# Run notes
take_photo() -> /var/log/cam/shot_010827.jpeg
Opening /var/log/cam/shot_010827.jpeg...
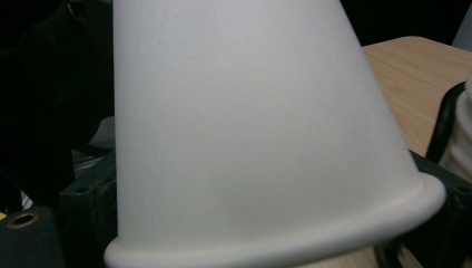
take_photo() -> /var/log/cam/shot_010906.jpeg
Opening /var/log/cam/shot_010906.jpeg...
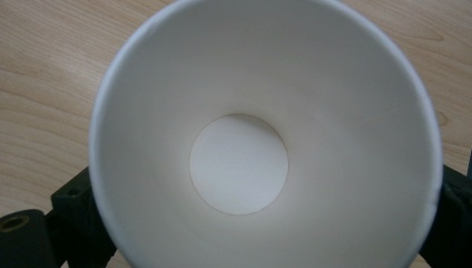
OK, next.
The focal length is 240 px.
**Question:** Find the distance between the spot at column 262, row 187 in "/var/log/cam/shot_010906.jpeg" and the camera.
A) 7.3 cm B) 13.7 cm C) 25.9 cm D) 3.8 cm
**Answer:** B) 13.7 cm

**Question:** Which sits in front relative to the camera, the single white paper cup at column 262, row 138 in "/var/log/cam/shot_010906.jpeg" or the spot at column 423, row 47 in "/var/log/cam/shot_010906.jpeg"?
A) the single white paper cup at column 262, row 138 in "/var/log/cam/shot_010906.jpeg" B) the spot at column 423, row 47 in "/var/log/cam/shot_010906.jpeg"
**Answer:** A) the single white paper cup at column 262, row 138 in "/var/log/cam/shot_010906.jpeg"

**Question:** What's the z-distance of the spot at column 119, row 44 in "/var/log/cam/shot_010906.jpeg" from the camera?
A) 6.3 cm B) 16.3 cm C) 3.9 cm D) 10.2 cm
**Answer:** B) 16.3 cm

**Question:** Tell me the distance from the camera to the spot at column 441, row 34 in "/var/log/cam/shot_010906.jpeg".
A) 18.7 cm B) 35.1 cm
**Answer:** A) 18.7 cm

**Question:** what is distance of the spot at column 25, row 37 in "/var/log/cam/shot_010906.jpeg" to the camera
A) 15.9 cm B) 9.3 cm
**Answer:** A) 15.9 cm

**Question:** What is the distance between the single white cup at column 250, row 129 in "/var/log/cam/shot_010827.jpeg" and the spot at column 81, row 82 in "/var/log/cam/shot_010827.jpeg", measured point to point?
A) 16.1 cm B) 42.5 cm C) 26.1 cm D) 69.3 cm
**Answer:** C) 26.1 cm

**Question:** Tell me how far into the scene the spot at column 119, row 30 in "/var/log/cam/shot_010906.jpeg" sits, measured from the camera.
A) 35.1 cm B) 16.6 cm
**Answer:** B) 16.6 cm

